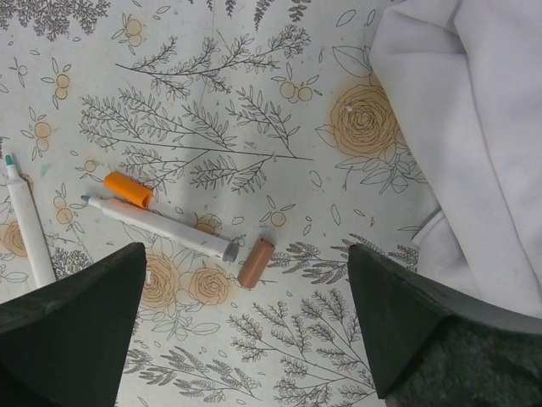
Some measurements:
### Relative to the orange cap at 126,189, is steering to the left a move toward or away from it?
Toward

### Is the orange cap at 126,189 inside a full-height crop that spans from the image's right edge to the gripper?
No

